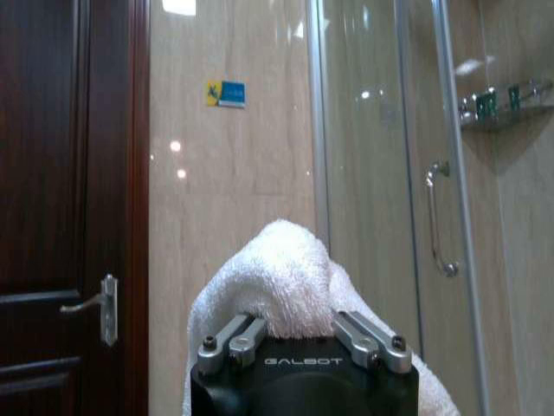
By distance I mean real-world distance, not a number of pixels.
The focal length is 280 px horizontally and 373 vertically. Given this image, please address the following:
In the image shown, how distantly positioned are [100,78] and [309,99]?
65.9 centimetres

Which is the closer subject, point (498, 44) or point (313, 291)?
point (313, 291)

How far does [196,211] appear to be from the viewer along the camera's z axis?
80.8cm

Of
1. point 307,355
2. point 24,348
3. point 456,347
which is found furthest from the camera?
point 24,348

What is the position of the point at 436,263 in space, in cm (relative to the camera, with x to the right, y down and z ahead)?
(28.4, 7.0, 50.4)

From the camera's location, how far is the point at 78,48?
85.8 cm

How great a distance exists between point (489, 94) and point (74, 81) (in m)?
1.476

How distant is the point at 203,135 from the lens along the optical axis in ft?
2.746

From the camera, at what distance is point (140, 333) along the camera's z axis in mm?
719

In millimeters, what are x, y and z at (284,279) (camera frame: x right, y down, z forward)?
(3, 29, 163)

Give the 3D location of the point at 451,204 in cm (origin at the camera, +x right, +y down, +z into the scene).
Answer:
(31.0, -1.0, 50.3)

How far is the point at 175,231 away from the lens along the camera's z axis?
30.93 inches

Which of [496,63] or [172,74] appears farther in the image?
[496,63]

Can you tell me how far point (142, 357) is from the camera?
71.5 cm

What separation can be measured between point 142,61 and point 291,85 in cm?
45.1

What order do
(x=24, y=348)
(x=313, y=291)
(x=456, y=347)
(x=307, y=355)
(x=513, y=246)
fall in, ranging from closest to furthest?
(x=307, y=355), (x=313, y=291), (x=456, y=347), (x=24, y=348), (x=513, y=246)

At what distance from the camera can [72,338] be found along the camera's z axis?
2.545 ft

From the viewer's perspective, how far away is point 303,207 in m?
0.900

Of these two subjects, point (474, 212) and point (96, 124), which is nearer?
point (96, 124)

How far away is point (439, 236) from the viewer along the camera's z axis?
0.501m

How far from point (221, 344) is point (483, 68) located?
151.8 cm

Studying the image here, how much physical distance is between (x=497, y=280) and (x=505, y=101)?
52.4cm

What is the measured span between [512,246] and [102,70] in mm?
1554
